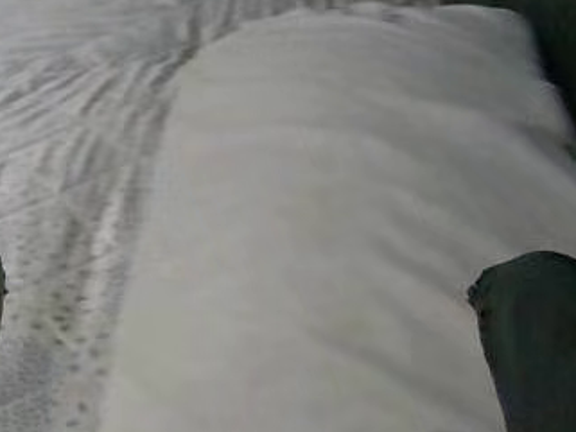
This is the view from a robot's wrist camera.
**what is distance of the pillow near (361, 325) to the camera
Measure in centimeters. Roughly is fine. Don't use digits.**
Thirty-four centimetres

**Work out how far the pillow near (361, 325) is from the surface at (252, 72). Measure in centimeters. Roughly is fine. Don't use digits.**
Twenty-seven centimetres

**Of the surface at (76, 257) and the surface at (61, 20), which lies nearer to the camera?**
The surface at (76, 257)

**Depth check: which is nearer the camera, the surface at (252, 72) or the surface at (350, 303)?**
The surface at (350, 303)

**Which one is more in the foreground, the surface at (514, 362) or the surface at (33, 232)?**
The surface at (514, 362)

**How much distance separates the camera from the surface at (327, 112) (centimeters)? Roughly is fine. Don't use digits.**
Forty-eight centimetres

